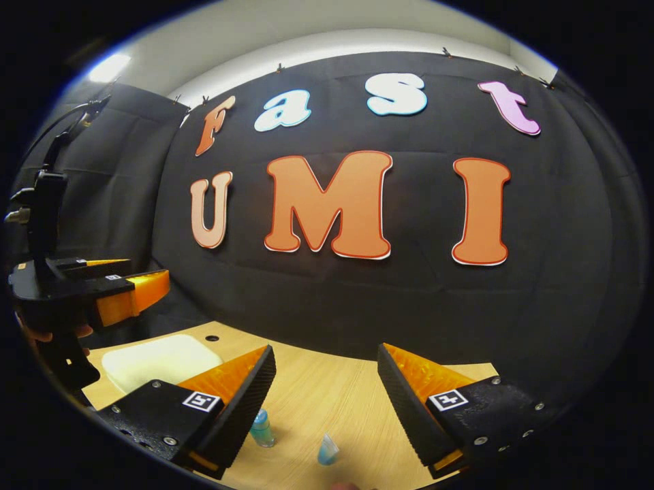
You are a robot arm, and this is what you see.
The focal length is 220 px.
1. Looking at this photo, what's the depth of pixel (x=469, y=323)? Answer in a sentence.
The range from the camera to pixel (x=469, y=323) is 17.4 inches.
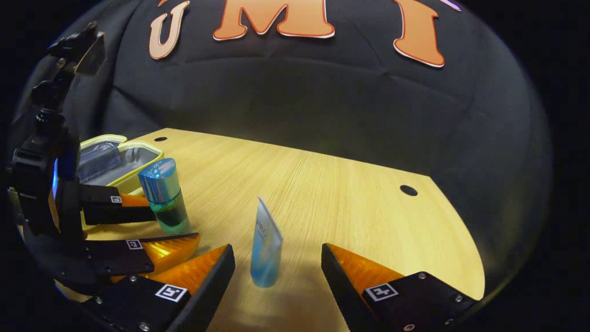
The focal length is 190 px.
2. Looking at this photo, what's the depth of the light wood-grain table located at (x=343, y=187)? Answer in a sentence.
The range from the camera to the light wood-grain table located at (x=343, y=187) is 15.3 inches.
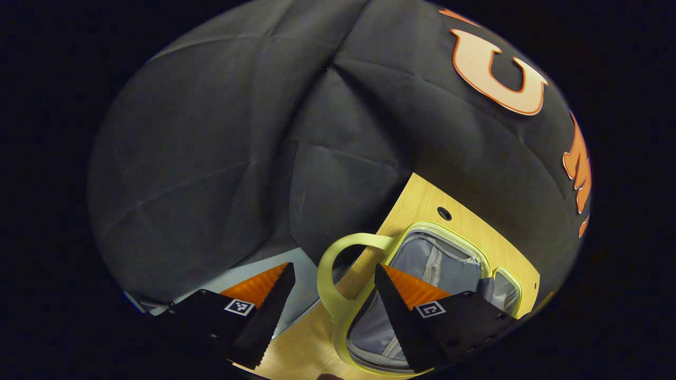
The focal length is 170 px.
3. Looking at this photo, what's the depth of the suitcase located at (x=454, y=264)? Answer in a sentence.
The range from the camera to the suitcase located at (x=454, y=264) is 9.7 inches.
